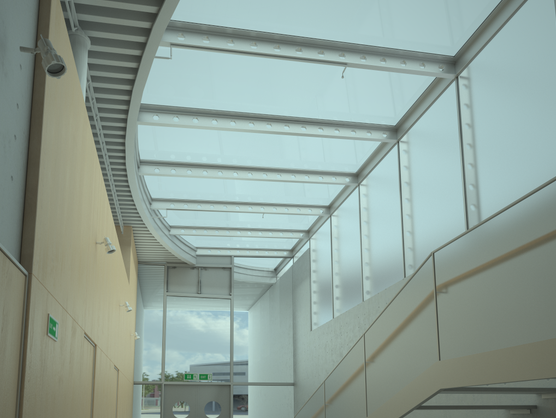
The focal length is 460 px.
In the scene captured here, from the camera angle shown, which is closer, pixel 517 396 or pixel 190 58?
pixel 517 396

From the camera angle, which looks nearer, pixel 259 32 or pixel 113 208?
pixel 259 32

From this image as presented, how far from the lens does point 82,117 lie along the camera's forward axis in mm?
4717

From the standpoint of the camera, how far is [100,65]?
6378 mm

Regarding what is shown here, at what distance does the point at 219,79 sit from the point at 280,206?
471 cm

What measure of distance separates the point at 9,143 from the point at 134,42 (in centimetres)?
364

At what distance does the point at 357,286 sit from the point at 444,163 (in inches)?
133

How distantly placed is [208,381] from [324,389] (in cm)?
718

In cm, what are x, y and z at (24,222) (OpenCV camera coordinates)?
(-154, 8, 293)

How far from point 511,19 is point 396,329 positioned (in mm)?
4110

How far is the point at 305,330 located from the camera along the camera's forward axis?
12.8 m

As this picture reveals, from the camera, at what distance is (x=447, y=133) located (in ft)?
24.4

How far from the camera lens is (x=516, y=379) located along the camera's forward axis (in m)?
2.99

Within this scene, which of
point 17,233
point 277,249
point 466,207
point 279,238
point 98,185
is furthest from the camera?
point 277,249

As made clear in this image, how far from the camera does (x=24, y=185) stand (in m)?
3.00

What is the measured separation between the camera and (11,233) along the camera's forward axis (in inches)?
107

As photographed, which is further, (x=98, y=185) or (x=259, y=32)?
(x=259, y=32)

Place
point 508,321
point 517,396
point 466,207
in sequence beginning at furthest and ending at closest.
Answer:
point 466,207
point 517,396
point 508,321

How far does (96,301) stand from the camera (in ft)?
17.7

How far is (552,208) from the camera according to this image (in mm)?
3077

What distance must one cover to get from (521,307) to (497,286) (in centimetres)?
30

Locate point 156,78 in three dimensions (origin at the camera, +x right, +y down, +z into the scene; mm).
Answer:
(-1709, -1742, 7339)

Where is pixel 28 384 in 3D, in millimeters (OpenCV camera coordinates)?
(-1498, 1015, 2605)
